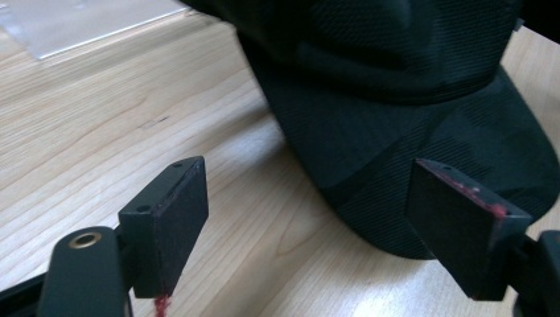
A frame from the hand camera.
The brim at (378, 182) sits 14.6 cm from the camera.
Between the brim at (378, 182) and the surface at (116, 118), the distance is 15.7 cm.
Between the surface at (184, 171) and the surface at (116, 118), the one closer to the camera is the surface at (184, 171).
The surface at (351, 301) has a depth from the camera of 14.5 cm.
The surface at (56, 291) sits 4.8 cm from the camera.
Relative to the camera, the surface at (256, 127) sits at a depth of 19.3 cm.
